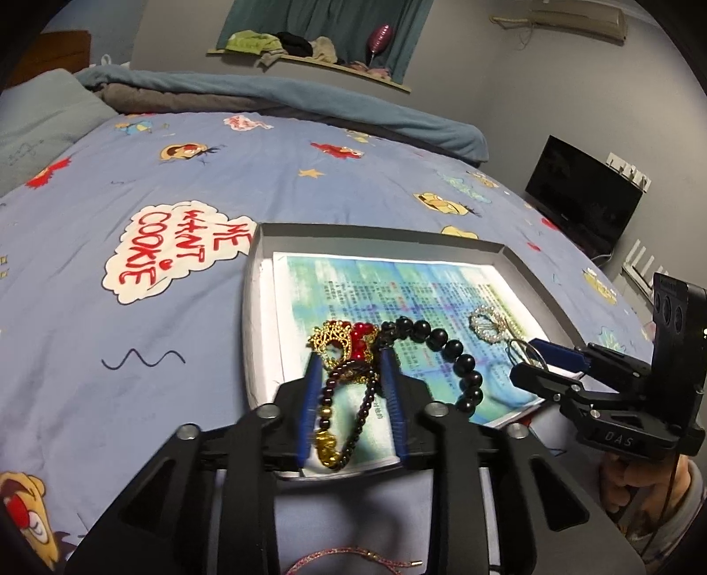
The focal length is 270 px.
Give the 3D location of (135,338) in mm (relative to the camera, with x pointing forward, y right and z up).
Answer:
(132, -141, -30)

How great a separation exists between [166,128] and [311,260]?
1.990 ft

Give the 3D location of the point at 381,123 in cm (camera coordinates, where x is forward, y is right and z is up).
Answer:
(89.8, 10.5, 64.8)

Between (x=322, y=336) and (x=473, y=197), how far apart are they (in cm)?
59.7

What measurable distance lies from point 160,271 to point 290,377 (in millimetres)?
136

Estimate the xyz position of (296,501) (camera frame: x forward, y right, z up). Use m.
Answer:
(0.103, -0.028, -0.103)

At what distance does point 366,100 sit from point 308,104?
0.24 meters

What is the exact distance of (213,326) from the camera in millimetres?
163

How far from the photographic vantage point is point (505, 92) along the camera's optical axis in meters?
1.56

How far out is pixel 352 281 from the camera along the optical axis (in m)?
0.24

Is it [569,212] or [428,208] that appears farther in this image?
[569,212]

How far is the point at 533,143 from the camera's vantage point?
4.762 ft

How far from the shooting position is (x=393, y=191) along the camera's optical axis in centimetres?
45.5

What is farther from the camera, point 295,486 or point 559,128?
point 559,128

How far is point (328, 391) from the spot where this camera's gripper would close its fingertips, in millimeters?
29

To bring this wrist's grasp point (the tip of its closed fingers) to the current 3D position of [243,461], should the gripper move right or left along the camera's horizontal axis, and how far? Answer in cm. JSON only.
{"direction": "left", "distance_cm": 2.7}

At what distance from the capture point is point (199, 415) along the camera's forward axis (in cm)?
11.9

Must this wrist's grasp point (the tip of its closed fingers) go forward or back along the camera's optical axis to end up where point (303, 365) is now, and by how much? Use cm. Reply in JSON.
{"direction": "forward", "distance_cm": 3.3}

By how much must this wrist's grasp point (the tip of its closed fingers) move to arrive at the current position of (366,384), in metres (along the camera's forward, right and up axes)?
(0.033, 0.008, -0.022)

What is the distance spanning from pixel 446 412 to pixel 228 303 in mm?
162

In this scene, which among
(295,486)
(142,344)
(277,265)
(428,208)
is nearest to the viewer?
(295,486)

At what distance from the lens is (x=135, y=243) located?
0.19m

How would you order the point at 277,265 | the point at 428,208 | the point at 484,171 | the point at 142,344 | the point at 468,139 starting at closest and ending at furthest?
the point at 142,344 → the point at 277,265 → the point at 428,208 → the point at 468,139 → the point at 484,171

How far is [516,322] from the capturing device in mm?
254

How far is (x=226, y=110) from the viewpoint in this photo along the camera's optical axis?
70.1 centimetres

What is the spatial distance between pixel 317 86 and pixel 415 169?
1.877 feet

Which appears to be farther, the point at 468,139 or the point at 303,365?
the point at 468,139
